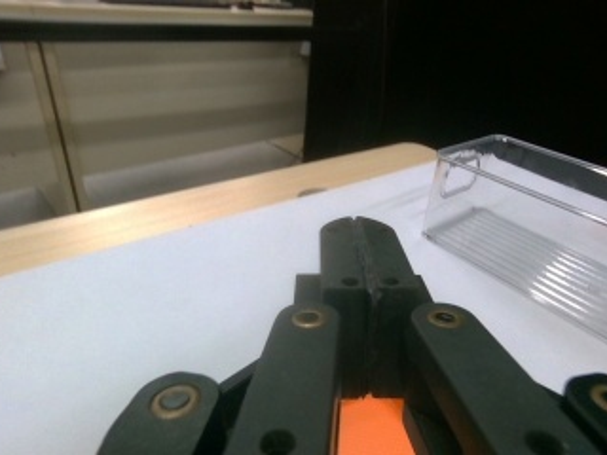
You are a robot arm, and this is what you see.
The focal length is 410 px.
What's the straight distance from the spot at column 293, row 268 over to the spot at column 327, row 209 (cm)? Approximately 9.5 centimeters
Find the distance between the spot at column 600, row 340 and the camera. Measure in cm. Approximately 25.2 centimeters
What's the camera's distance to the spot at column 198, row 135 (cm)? Approximately 152.7 centimeters
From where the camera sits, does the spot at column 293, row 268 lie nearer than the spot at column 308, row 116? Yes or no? Yes
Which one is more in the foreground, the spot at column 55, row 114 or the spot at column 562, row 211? The spot at column 562, row 211
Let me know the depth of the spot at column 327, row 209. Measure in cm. Approximately 37.3 centimeters
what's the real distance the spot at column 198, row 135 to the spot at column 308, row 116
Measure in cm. Approximately 43.6 centimeters
